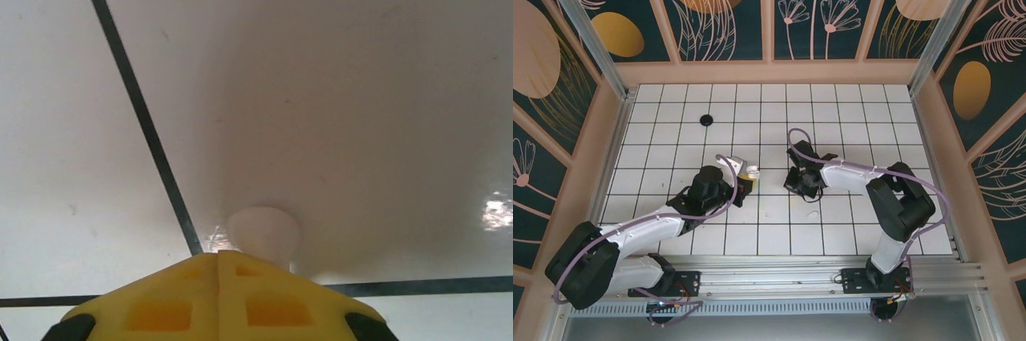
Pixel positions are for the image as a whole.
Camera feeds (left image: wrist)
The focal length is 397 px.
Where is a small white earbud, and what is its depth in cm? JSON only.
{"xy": [262, 233], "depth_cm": 9.5}
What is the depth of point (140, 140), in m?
0.10
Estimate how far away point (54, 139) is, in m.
0.11
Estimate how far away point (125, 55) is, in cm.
9.4
